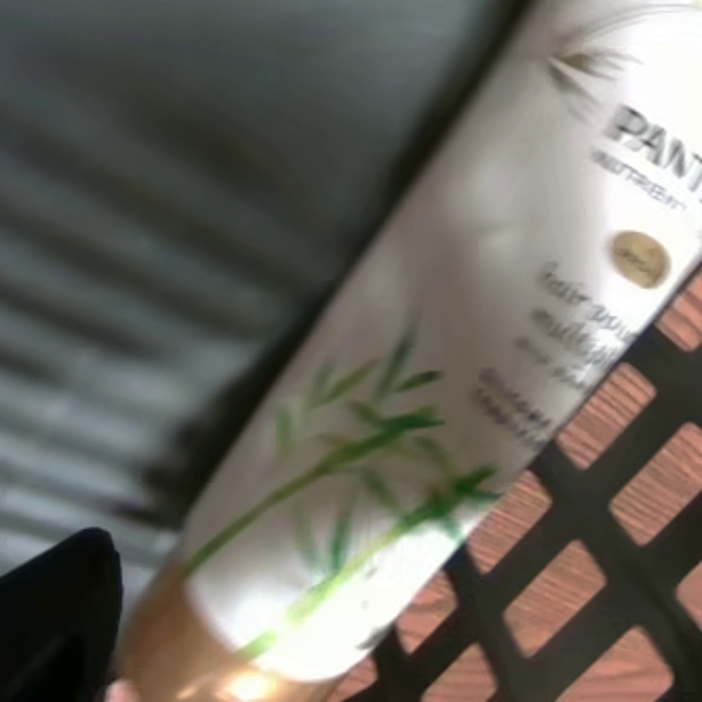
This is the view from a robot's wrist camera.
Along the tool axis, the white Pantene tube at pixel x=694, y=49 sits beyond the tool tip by 0.048 m.
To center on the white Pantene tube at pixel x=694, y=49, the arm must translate right.
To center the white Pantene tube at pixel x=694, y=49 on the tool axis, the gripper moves 0.046 m to the right and 0.064 m up.
